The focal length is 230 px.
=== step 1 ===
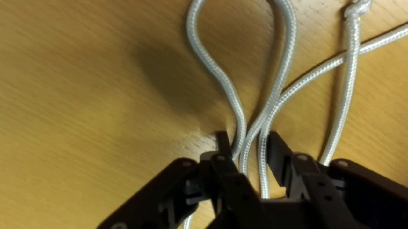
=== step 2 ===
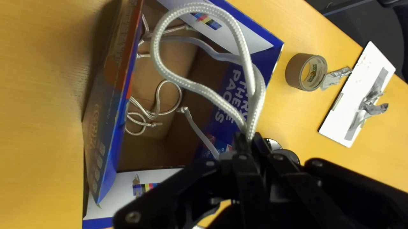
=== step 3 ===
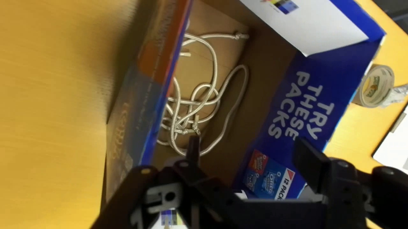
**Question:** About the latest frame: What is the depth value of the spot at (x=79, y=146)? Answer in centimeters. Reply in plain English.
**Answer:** The depth is 37.0 centimeters.

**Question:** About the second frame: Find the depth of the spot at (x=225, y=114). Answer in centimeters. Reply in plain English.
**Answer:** The camera is 32.6 centimeters from the spot at (x=225, y=114).

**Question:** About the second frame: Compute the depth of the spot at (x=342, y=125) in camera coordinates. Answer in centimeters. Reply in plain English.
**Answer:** The depth is 75.2 centimeters.

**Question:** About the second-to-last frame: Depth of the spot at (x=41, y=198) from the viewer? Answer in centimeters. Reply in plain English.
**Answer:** 43.9 centimeters or so.

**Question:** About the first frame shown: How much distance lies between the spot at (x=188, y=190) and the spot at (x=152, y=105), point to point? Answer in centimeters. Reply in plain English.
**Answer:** Close to 6.9 centimeters.

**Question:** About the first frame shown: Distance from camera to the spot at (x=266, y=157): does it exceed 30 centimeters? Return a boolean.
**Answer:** false

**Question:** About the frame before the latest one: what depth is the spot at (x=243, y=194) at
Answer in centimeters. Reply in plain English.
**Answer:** It's 9.0 centimeters away.

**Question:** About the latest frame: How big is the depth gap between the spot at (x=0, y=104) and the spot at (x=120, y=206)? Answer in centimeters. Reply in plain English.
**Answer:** Roughly 22.9 centimeters.

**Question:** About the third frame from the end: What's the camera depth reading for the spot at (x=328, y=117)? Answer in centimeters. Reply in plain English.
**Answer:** It's about 16.3 centimeters away.

